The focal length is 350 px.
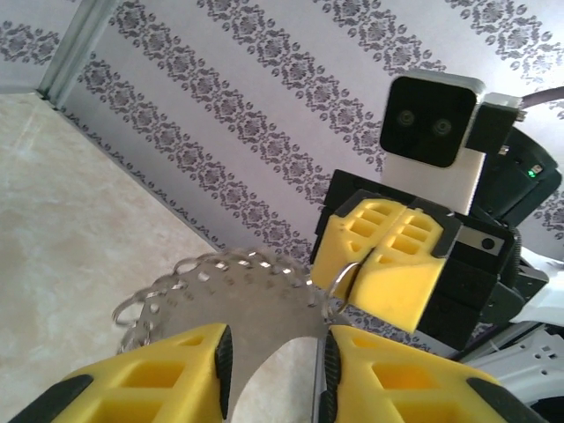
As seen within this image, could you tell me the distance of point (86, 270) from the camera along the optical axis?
1.423 feet

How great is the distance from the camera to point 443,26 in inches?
22.22

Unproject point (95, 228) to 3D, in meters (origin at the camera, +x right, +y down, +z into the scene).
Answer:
(-0.259, 0.021, 0.495)

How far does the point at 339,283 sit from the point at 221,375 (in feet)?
0.203

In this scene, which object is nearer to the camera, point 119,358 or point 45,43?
point 119,358

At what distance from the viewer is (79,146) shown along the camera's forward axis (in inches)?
23.90

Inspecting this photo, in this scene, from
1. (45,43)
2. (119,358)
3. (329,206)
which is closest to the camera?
(119,358)

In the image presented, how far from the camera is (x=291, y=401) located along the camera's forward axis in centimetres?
51.0

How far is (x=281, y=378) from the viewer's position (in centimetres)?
53.3

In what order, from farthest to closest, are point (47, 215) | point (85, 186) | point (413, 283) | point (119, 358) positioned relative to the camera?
point (85, 186), point (47, 215), point (413, 283), point (119, 358)

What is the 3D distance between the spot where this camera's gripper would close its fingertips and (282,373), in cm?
49.9

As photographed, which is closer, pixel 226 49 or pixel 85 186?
pixel 85 186

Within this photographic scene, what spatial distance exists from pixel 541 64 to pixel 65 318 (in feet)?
2.540

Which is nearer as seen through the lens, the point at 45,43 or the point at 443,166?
the point at 443,166

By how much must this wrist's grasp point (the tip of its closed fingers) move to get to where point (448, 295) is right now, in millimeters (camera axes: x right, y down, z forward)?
(90, 9, 89)

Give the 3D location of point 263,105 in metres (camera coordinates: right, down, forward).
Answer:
(-0.023, -0.206, 0.654)

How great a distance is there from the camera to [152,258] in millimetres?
532

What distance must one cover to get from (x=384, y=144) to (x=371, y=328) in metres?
0.643

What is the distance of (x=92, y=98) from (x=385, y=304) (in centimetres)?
76.1

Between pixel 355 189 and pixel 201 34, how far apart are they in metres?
0.565

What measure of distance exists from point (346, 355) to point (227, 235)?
693mm

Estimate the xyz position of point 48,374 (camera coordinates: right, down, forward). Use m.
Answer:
(-0.213, 0.151, 0.322)

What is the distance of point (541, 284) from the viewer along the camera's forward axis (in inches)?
10.92

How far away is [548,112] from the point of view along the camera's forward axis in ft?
1.907

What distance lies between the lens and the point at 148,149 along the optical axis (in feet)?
2.369

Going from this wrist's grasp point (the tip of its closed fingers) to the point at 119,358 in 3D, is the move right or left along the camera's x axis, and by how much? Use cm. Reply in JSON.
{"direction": "left", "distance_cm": 3.4}

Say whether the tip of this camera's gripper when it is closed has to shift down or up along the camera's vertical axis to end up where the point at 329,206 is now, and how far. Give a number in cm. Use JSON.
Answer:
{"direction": "up", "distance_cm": 3.9}
